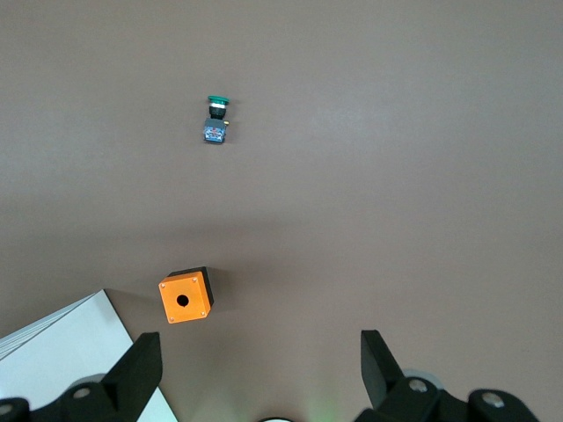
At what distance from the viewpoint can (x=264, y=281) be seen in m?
0.662

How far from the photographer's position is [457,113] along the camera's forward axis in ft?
1.982

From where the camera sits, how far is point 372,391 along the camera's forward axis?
0.128 m

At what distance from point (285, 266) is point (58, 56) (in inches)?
22.24

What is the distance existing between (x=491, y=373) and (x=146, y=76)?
2.883ft

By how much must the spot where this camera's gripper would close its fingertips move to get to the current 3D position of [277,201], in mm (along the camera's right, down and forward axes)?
(0, -80, 474)

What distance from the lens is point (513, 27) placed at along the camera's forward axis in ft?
1.902

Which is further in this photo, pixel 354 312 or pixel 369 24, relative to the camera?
pixel 354 312

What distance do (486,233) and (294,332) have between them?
1.361 ft

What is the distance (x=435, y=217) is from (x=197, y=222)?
44.9 centimetres

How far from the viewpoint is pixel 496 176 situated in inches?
24.37

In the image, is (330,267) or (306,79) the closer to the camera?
(306,79)

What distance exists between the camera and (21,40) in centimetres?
60.6

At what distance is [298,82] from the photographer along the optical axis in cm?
60.4

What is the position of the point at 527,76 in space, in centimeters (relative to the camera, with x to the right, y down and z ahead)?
(42.8, -23.8, 59.1)

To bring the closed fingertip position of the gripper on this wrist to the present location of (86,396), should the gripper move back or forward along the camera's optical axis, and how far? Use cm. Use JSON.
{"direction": "back", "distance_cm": 6.2}

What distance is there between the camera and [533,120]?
0.602 m

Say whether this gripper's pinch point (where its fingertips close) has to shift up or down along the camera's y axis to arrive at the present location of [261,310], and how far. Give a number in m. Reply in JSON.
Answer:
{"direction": "down", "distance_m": 0.135}

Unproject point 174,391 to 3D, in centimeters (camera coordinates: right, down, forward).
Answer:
(-22.7, 37.4, 70.4)

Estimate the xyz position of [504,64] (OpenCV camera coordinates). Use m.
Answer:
(0.386, -0.259, 0.589)

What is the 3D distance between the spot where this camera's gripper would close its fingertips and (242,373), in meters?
0.599

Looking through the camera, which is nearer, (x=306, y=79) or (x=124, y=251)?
(x=306, y=79)

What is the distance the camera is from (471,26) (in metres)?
0.581

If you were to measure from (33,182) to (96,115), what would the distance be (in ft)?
0.592

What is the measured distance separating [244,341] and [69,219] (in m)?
0.417
